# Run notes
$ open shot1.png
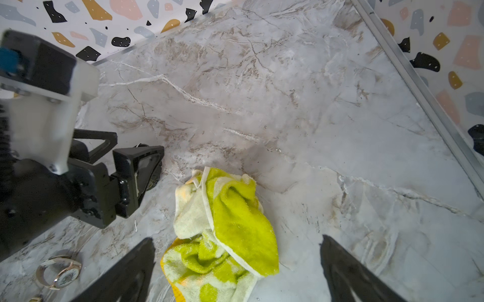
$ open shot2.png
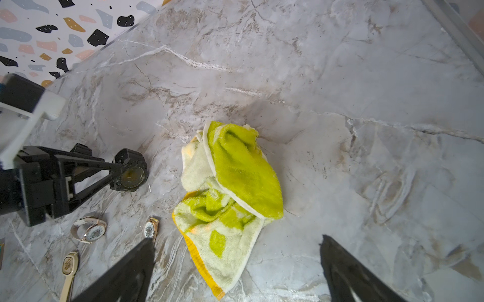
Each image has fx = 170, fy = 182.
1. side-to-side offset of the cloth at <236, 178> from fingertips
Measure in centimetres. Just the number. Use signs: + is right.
-0.4
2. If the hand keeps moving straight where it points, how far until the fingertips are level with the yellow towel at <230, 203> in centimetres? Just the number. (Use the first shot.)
9.1
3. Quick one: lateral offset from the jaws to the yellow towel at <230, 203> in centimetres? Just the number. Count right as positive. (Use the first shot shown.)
-1.1
